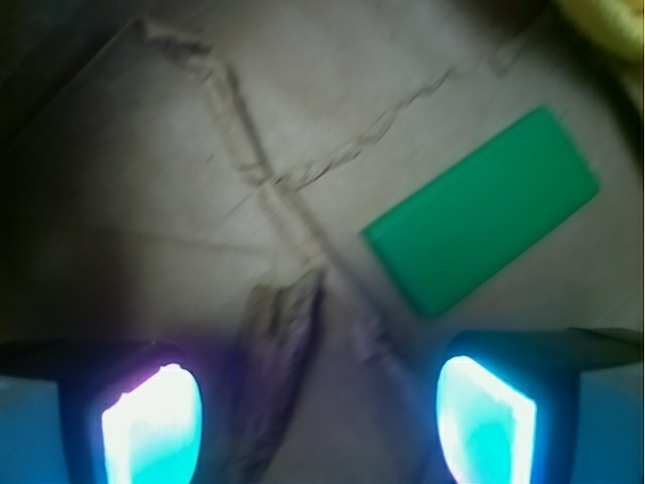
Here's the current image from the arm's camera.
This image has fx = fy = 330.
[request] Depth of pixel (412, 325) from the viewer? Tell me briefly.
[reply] The depth is 9.6 centimetres.
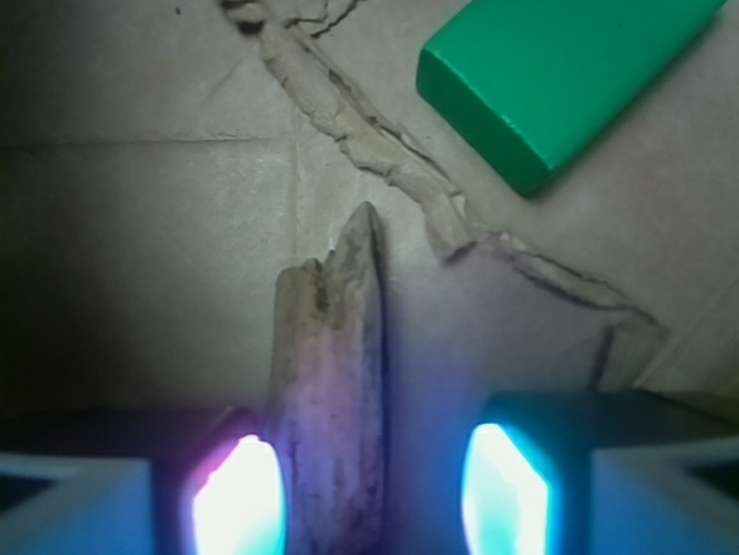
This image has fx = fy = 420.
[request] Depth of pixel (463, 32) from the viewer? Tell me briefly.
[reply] The depth is 5.7 centimetres.
